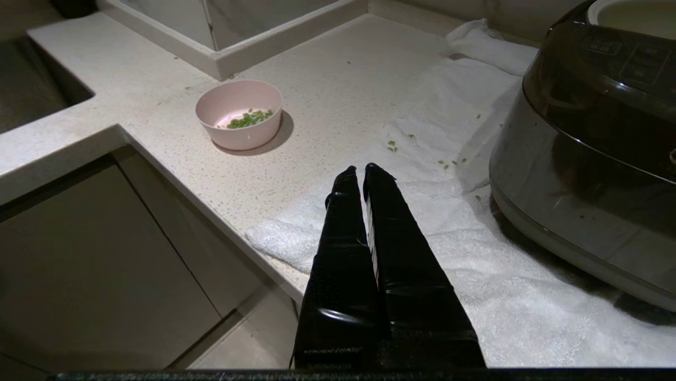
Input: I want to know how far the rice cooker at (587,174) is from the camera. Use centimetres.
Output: 24.1
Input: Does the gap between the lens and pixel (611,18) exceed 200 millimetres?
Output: yes
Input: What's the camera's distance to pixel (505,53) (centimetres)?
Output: 57.3
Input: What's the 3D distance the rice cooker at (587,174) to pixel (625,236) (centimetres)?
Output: 5.6
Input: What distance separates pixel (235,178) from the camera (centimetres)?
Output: 43.7
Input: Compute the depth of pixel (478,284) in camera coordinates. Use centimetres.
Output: 31.9
